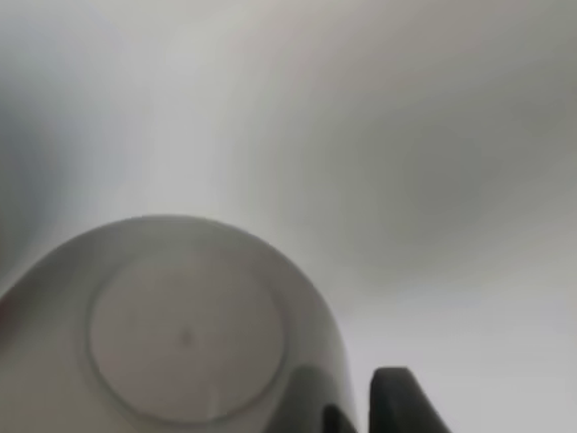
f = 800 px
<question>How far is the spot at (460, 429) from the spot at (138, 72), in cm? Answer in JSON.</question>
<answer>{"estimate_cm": 12.4}</answer>
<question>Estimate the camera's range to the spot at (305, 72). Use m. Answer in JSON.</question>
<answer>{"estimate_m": 0.191}</answer>
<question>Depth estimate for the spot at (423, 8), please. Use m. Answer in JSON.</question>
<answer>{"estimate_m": 0.183}</answer>
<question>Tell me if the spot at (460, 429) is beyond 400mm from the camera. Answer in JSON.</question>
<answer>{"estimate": false}</answer>
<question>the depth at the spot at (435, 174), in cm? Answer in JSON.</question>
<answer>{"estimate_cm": 19.4}</answer>
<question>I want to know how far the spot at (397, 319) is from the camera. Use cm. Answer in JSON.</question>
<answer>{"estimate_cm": 20.7}</answer>
